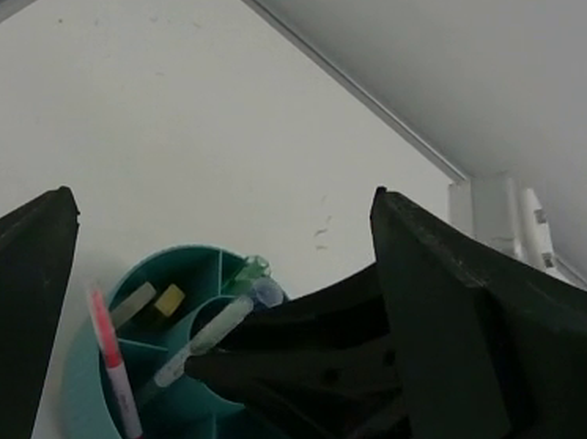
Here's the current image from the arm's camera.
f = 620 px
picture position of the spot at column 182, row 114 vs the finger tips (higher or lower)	higher
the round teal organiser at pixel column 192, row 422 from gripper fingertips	26.1cm
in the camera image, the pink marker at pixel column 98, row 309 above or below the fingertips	below
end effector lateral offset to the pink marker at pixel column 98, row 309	left 7.4cm
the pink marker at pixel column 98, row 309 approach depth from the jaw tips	5.7cm
